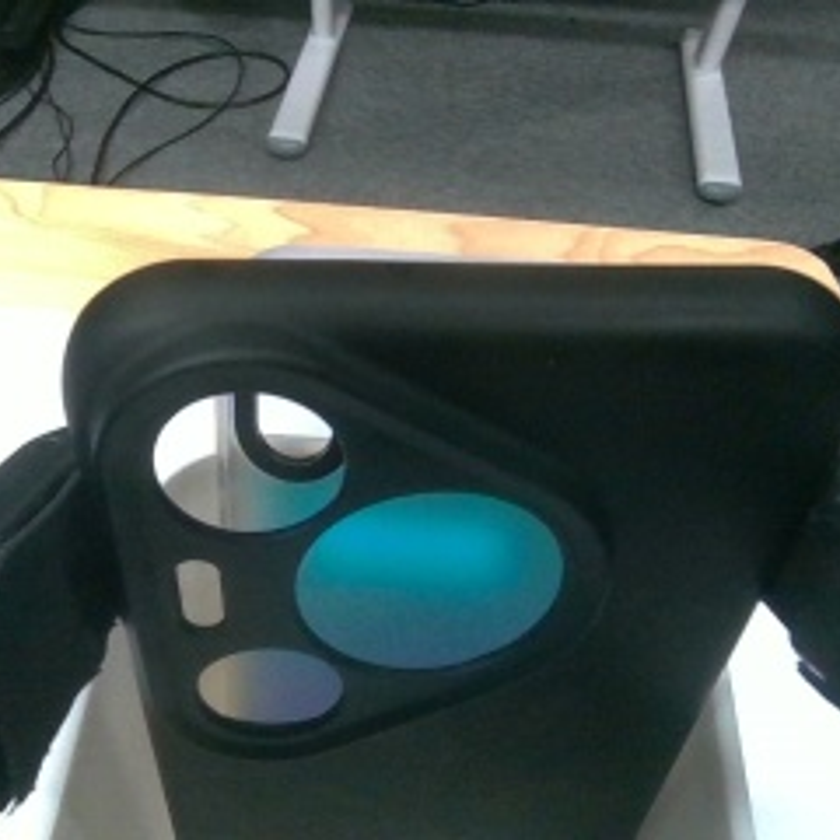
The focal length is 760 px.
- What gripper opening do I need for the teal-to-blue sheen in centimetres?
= 2.8
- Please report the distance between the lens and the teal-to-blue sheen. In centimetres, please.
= 8.2
